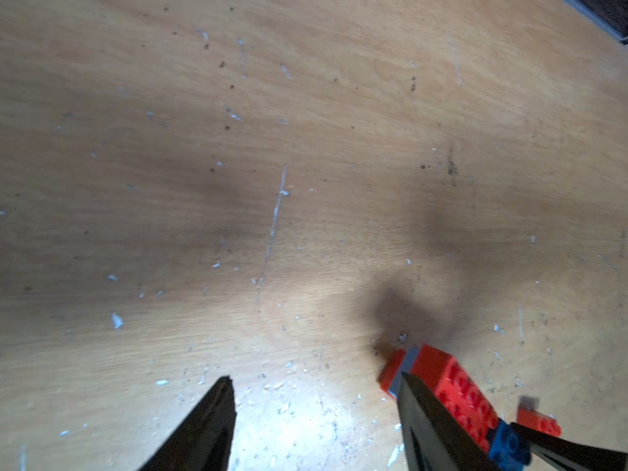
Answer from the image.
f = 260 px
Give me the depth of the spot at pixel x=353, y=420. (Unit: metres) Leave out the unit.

0.189

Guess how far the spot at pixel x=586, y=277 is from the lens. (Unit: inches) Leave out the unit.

13.6

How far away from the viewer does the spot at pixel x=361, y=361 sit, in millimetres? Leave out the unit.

195

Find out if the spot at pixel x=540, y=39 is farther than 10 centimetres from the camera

yes

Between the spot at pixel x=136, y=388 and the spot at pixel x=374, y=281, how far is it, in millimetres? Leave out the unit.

161

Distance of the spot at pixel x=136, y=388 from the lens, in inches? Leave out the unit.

5.4

